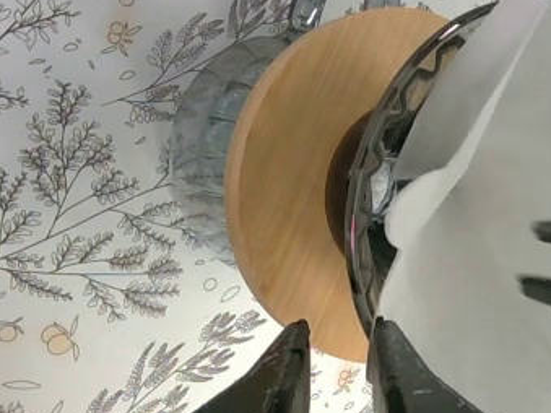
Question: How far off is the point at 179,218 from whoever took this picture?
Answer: 29.3 centimeters.

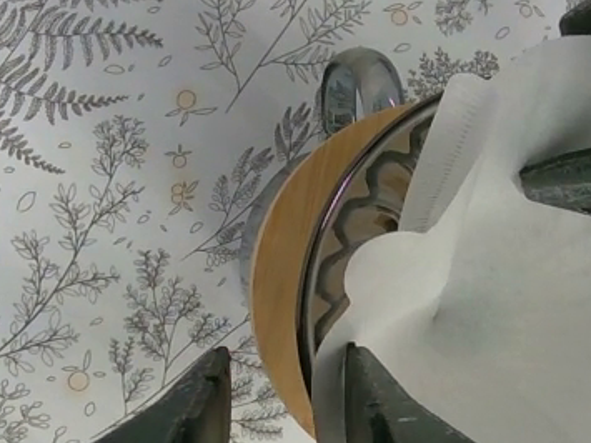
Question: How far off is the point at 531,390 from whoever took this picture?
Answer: 17.1 centimeters.

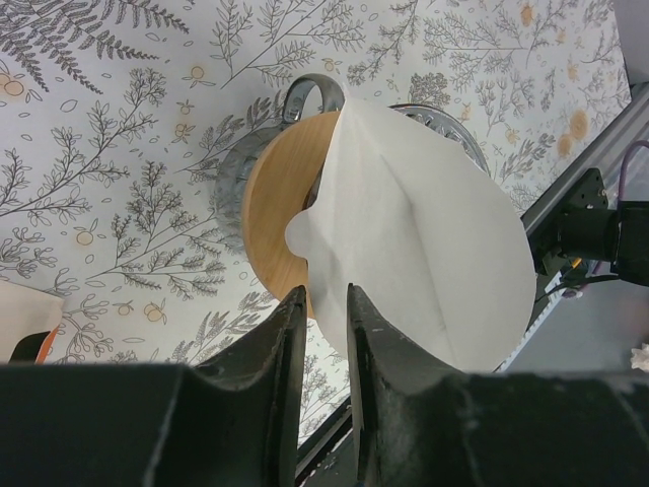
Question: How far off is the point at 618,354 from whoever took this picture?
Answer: 63.5 centimeters.

